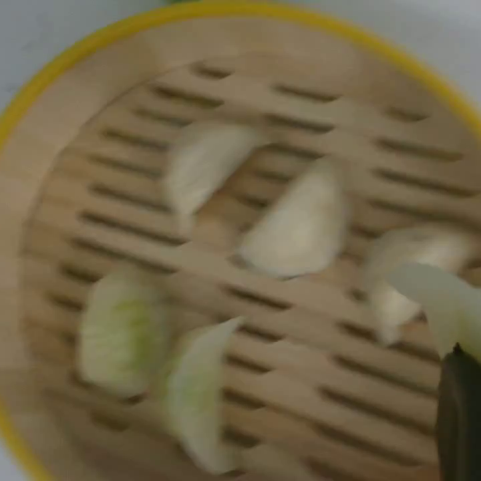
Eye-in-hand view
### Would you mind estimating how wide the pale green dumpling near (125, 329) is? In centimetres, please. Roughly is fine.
Roughly 4cm

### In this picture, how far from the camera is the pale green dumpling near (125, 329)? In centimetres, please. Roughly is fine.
Roughly 23cm

